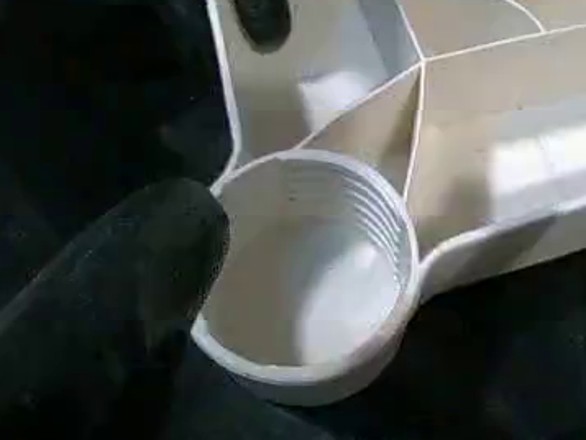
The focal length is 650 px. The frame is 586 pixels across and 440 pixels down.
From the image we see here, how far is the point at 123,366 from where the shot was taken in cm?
7.2

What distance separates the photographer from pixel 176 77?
0.640 ft

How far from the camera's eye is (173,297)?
8.1cm

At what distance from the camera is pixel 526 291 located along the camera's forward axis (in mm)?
163

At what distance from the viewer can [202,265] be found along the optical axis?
88mm

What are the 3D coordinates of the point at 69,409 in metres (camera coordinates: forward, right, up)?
(0.065, -0.020, -0.017)

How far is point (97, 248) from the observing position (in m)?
0.08

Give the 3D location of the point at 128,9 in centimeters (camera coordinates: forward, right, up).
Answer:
(21.0, -5.2, 6.7)

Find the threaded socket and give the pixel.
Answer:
(317, 263)

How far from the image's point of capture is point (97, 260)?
0.08 m

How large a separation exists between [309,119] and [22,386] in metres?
0.14

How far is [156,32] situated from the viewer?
205 millimetres
